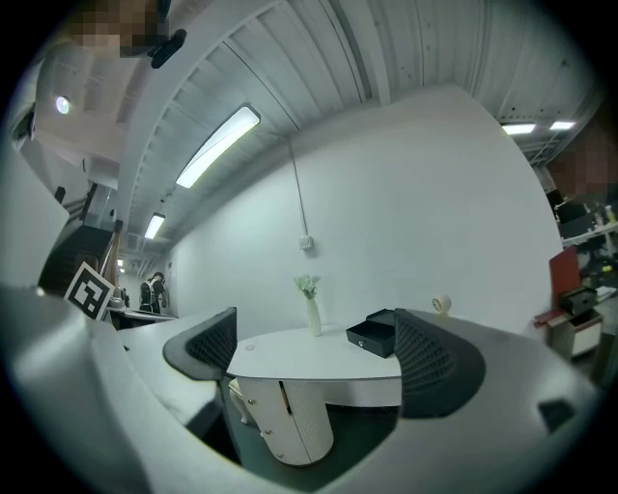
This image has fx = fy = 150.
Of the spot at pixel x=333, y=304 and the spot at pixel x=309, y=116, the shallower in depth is the spot at pixel x=333, y=304.
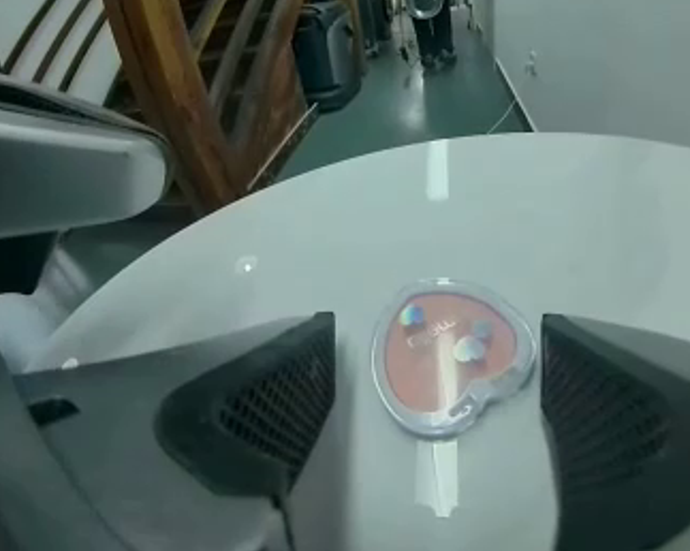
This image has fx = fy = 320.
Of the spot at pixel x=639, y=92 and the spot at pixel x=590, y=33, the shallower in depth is the spot at pixel x=639, y=92.
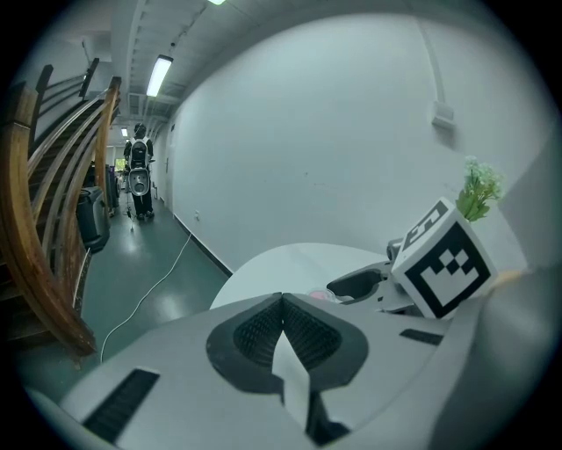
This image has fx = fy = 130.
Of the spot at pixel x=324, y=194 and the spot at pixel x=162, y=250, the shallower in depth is the spot at pixel x=324, y=194.
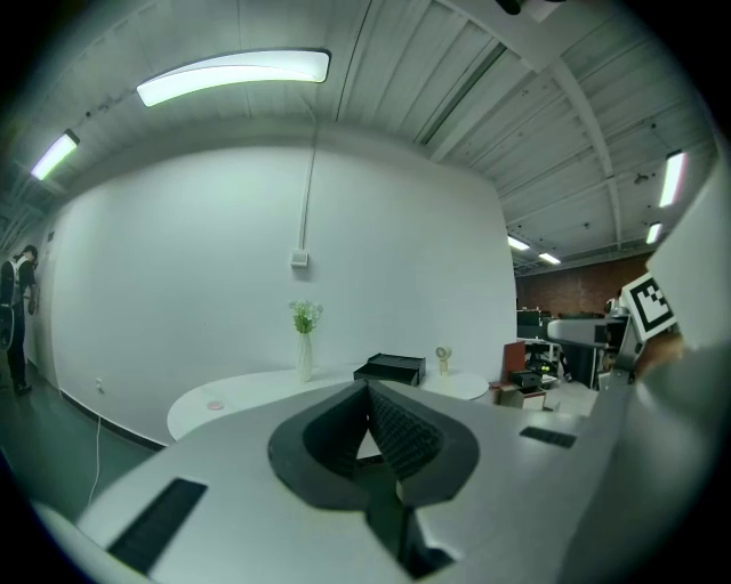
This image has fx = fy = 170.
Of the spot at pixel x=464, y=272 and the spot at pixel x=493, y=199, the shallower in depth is the spot at pixel x=464, y=272.
